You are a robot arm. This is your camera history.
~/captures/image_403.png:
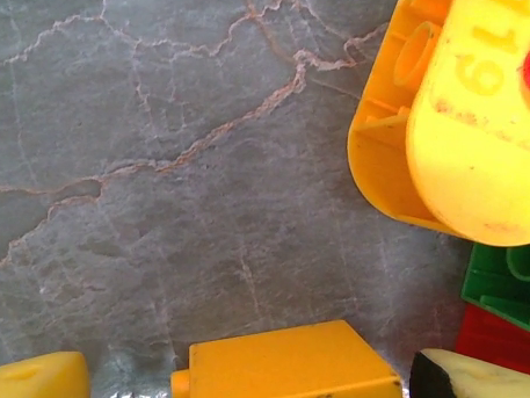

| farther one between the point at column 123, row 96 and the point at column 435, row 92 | the point at column 123, row 96 |
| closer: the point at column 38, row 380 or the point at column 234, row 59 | the point at column 38, row 380 |
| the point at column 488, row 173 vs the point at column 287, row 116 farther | the point at column 287, row 116 |
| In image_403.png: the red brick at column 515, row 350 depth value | 99 mm |
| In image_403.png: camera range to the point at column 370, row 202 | 111 mm |
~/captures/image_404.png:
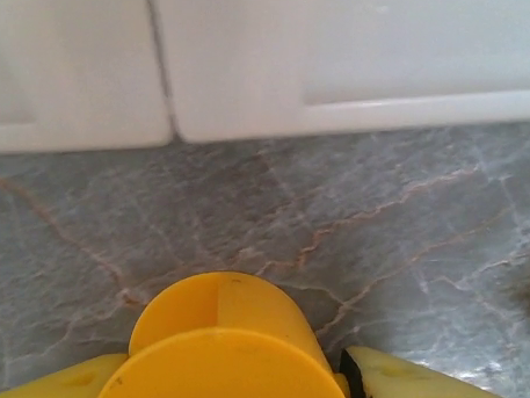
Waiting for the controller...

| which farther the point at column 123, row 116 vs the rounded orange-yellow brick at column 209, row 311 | the rounded orange-yellow brick at column 209, row 311 |
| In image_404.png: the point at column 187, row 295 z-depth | 84 mm |
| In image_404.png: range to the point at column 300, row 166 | 91 mm |
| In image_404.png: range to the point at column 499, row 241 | 97 mm |
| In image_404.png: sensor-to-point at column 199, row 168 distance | 89 mm |
